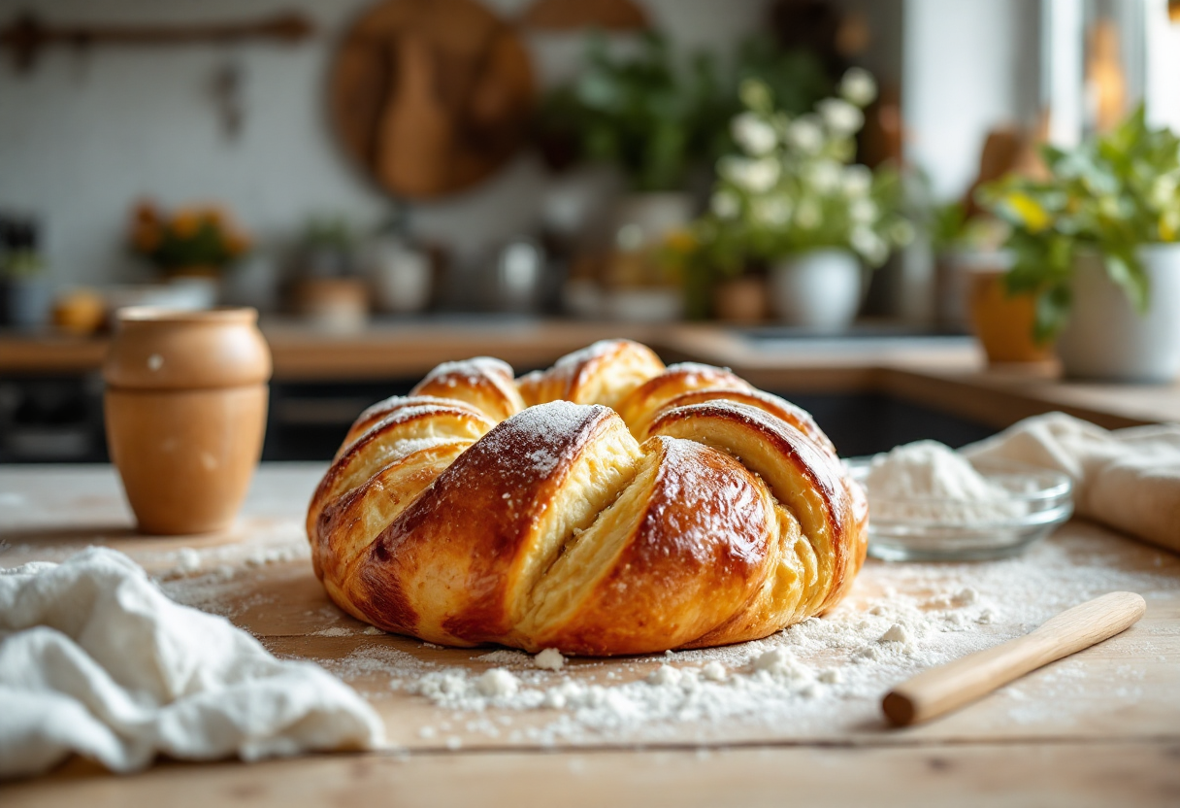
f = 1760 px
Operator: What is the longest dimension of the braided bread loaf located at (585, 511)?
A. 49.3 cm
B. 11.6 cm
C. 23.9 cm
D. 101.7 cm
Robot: C
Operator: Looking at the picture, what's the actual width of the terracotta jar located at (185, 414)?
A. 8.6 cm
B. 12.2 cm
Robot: A
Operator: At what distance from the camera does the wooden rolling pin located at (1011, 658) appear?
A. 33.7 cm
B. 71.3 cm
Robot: B
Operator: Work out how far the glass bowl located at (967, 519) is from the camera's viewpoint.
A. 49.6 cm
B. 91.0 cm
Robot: B
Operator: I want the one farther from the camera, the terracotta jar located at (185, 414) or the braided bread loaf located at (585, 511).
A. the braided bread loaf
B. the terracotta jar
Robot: B
